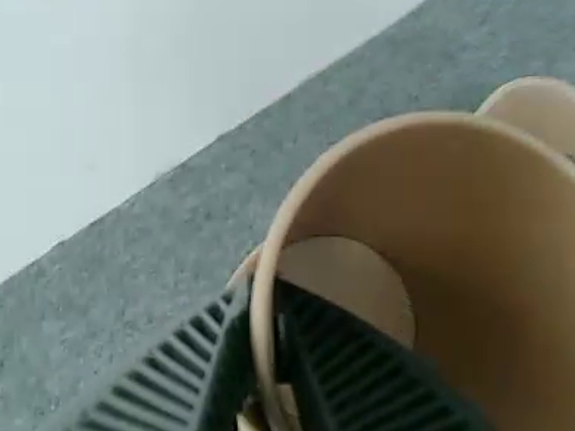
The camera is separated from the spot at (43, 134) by 36 cm.
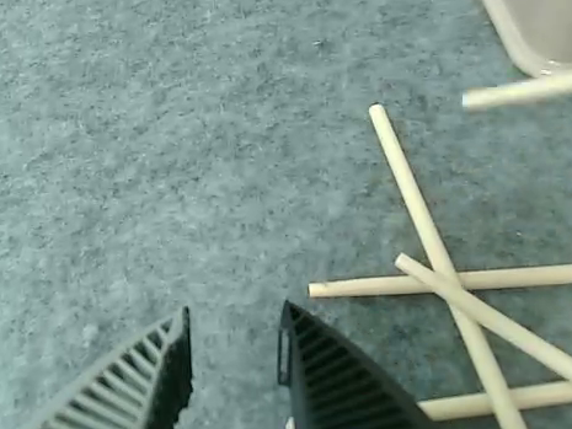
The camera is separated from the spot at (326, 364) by 11 cm.
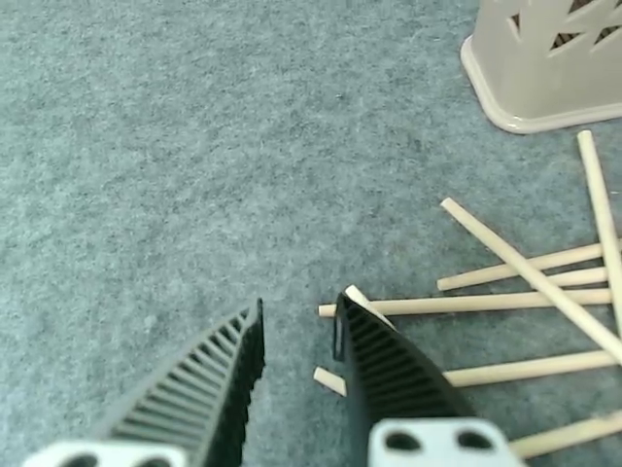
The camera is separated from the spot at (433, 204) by 17 cm.
